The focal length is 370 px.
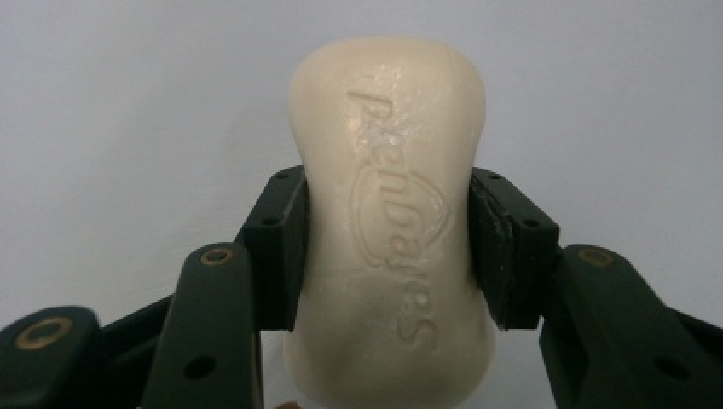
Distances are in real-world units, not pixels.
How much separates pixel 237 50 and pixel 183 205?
2.36 inches

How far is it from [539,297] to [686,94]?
0.411 ft

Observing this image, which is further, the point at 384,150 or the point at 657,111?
the point at 657,111

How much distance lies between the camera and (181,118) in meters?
0.132

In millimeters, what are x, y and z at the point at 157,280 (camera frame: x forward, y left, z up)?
(125, 69, -26)

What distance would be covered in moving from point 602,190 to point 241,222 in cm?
13.1

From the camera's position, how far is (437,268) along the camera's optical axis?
0.076 metres

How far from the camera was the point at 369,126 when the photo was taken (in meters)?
0.077

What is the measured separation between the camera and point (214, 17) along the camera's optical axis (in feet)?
0.448

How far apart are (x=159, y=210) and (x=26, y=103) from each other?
2.47 inches

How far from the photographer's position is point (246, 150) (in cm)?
13.2

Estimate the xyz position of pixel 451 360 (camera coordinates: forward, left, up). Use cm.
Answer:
(7.5, -1.8, -3.2)

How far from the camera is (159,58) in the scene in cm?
13.4

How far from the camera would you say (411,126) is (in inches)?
3.03

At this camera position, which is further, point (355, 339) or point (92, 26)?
point (92, 26)

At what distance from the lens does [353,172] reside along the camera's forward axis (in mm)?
78

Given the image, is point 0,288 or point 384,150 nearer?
point 384,150
